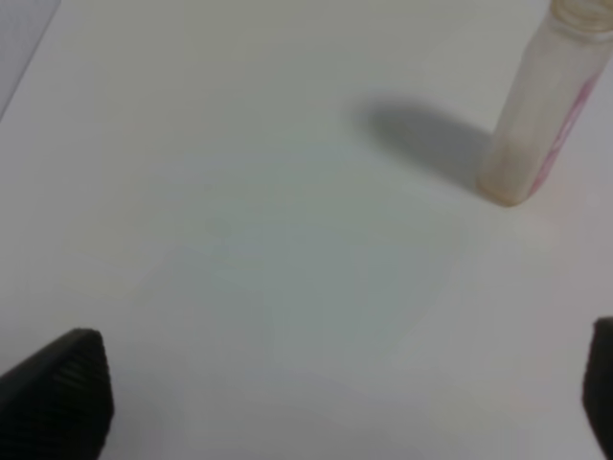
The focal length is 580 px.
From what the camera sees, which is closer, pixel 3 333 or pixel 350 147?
pixel 3 333

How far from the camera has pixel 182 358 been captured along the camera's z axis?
32.0 cm

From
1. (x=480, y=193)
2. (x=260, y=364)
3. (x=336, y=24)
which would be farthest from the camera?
(x=336, y=24)

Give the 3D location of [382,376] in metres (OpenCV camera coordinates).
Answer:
(0.039, 0.078, 0.318)

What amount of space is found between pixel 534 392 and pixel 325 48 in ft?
1.057

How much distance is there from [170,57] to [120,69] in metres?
0.041

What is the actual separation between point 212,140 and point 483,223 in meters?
0.200

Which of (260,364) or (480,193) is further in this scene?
(480,193)

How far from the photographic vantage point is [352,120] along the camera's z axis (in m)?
0.443

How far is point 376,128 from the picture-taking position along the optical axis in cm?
43.9

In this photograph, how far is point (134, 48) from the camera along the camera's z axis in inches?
19.26

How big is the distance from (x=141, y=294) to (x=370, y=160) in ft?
0.602

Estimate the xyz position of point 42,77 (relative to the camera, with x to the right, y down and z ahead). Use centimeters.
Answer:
(-21.2, -12.4, 46.3)

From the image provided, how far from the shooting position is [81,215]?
0.380 meters

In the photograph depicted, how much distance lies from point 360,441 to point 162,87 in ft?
1.012

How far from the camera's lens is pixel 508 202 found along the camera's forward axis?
15.46 inches

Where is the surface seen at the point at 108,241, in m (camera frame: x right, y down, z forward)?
(-0.128, 0.005, 0.367)

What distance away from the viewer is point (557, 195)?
1.328 feet

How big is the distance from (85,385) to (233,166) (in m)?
0.308

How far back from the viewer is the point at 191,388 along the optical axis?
0.310 metres

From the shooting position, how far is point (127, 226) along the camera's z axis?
37.6cm

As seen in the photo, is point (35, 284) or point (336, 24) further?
point (336, 24)

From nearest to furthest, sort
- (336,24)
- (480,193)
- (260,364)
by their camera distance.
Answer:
(260,364), (480,193), (336,24)
